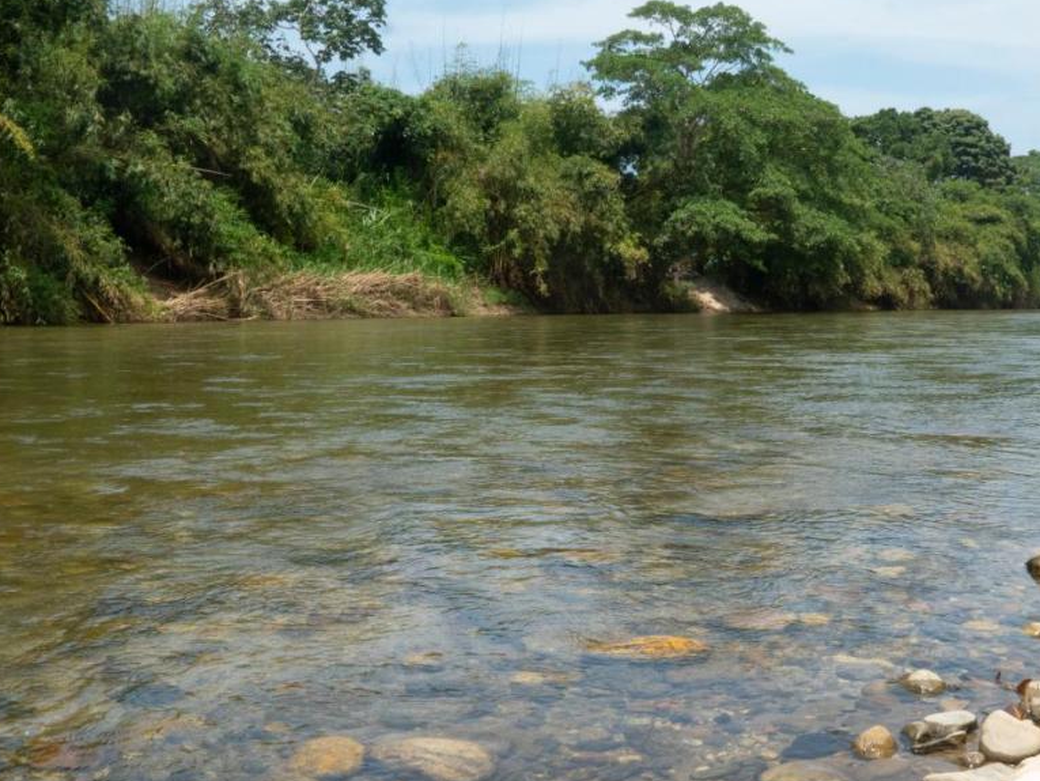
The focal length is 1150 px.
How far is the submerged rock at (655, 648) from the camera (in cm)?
283.2
